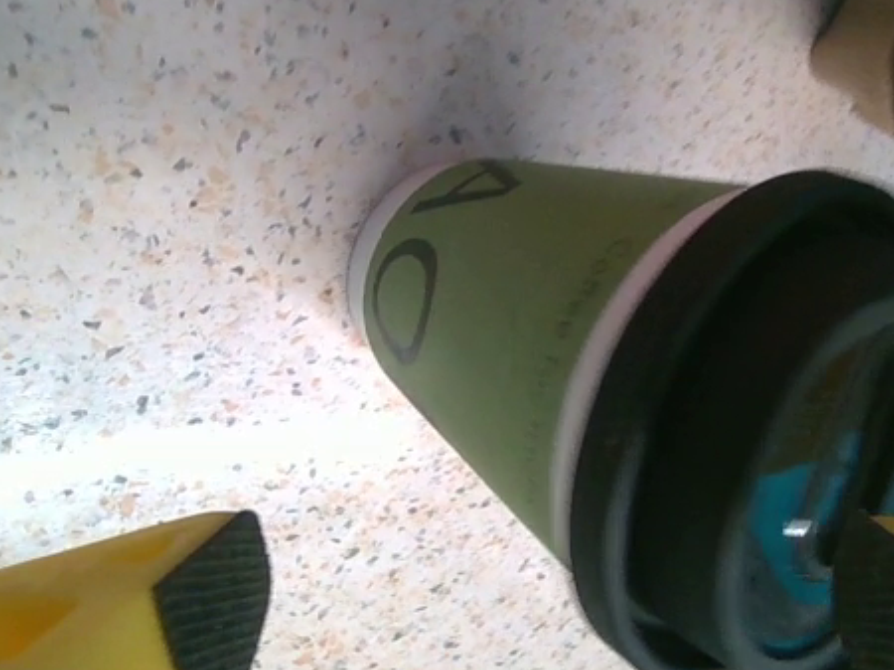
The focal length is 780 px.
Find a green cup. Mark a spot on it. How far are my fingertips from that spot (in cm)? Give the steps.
Where the fingertips would meet: pixel (550, 553), depth ≈ 9.3 cm
Green cup: pixel (612, 338), depth ≈ 11.3 cm
Forward = object depth - fingertip depth = 11.3 - 9.3 = 2.0 cm
Right of the fingertips ≈ 0.9 cm
Down from the fingertips ≈ -2.4 cm
Straight-line distance = √(forward² + right² + down²) = √(2.0² + 0.9² + (-2.4)²) = 3.3 cm
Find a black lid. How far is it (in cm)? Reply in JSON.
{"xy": [803, 305], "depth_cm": 10.9}
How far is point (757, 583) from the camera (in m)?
0.113
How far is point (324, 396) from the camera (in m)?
0.197
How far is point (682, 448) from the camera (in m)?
0.106
